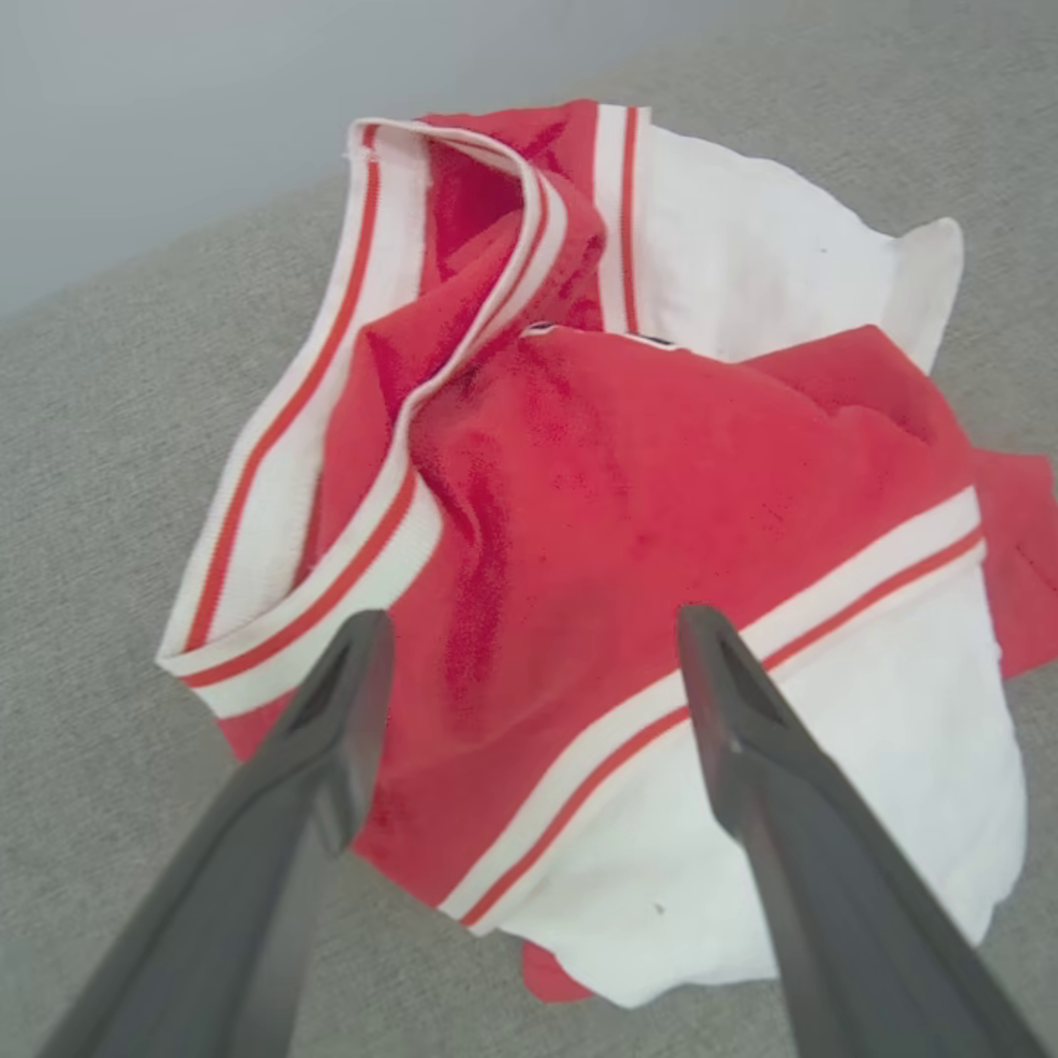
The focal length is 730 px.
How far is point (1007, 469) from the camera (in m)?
0.198
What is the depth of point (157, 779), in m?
0.210
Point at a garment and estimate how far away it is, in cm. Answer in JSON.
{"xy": [669, 487], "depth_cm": 16.5}
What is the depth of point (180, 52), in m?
0.395
